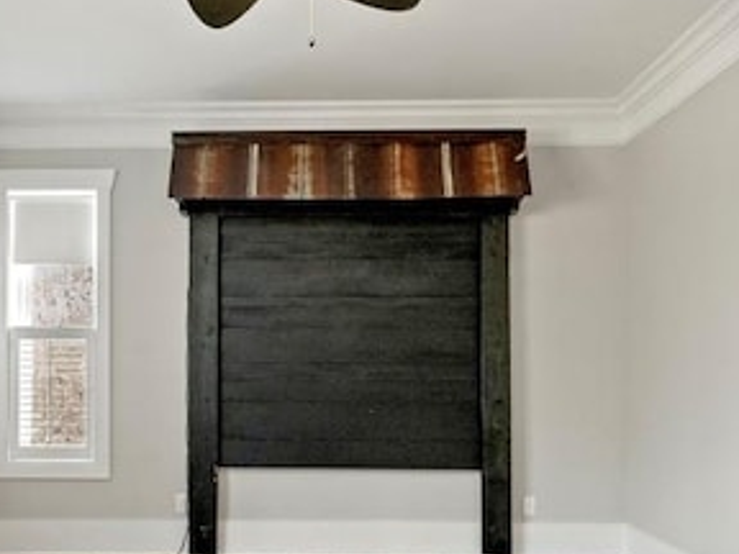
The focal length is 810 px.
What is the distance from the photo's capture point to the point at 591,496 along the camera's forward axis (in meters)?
4.94

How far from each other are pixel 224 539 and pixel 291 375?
109 cm

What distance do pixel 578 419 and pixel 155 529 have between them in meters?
2.70

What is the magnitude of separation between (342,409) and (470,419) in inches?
31.0

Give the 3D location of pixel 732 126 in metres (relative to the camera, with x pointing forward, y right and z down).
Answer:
(3.89, 1.63, -0.66)

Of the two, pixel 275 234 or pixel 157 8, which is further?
pixel 275 234

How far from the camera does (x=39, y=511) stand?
4.75 m

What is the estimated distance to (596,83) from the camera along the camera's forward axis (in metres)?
4.81

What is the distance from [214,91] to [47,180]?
1.24 meters

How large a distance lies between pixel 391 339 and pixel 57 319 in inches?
82.7

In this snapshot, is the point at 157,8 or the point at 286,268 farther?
the point at 286,268

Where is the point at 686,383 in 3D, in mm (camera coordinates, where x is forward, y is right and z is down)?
(4224, 1601, 561)

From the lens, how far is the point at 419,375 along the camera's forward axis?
16.3 feet

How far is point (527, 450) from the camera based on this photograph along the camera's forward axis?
4950mm

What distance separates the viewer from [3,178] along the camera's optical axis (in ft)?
16.3

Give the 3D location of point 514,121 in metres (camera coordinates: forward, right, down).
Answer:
(5.10, 0.86, -0.92)

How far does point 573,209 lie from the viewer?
16.9ft

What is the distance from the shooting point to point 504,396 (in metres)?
4.91

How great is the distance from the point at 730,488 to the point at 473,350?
67.1 inches

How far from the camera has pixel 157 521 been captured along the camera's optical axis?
479 centimetres
